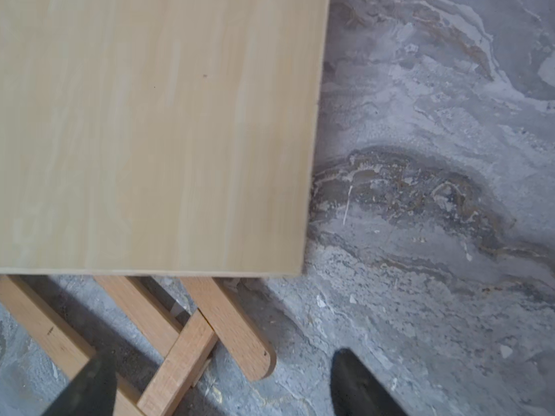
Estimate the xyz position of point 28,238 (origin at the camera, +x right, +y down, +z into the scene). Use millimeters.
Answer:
(-117, 14, 144)

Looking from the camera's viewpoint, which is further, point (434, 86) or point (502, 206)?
point (434, 86)

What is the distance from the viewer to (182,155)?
6.46 inches

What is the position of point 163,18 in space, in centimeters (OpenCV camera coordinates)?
(-5.5, -8.5, 14.9)

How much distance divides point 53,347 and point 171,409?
101 millimetres

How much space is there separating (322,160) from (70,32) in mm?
178

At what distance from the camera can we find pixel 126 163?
153 millimetres

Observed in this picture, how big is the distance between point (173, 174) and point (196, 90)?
4.1cm

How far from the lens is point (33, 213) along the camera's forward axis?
143 millimetres

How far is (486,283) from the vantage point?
0.216m

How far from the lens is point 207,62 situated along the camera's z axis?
0.526 ft

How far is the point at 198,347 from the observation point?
7.98 inches

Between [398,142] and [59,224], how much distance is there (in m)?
0.217

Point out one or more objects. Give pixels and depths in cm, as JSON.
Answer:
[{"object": "easel", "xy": [179, 364], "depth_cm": 20.3}, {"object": "plywood board", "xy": [44, 75], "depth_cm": 14.0}]

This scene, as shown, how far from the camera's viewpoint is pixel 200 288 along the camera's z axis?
0.676ft

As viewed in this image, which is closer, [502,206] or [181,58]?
[181,58]

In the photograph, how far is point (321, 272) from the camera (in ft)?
0.764

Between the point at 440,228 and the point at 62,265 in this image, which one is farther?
the point at 440,228
